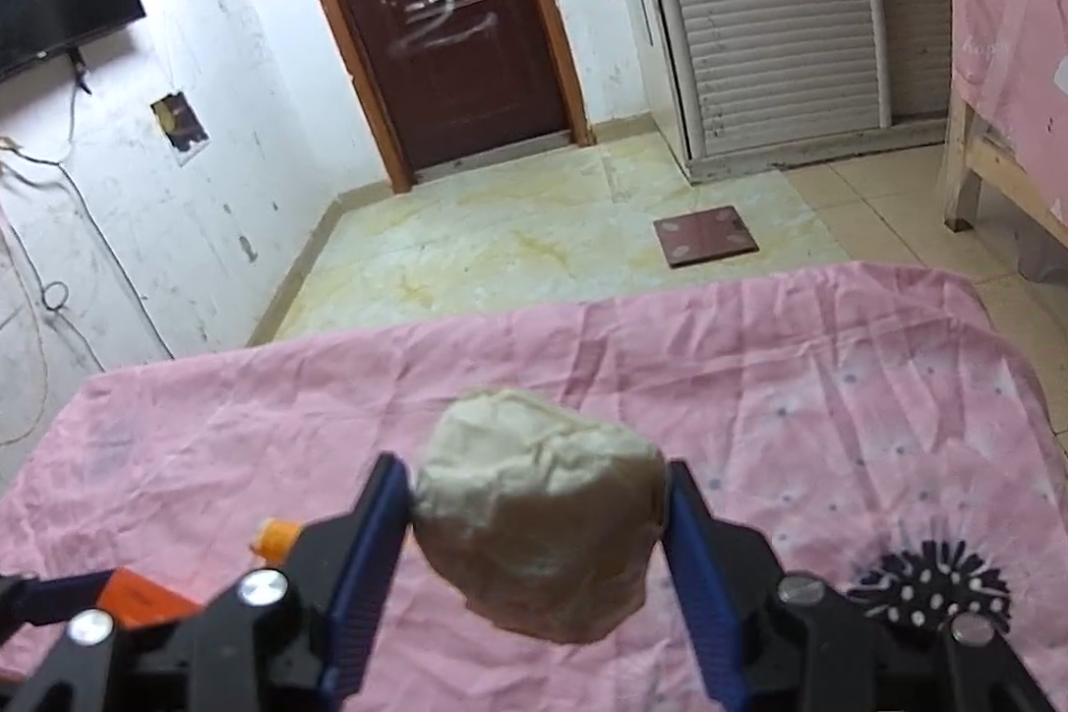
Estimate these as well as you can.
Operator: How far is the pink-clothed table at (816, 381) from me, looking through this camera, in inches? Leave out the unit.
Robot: 8.1
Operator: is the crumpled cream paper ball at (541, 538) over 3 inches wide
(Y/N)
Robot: N
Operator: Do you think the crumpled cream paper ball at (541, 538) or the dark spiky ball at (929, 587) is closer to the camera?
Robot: crumpled cream paper ball
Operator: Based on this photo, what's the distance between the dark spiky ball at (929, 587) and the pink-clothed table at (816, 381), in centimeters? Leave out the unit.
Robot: 9.1
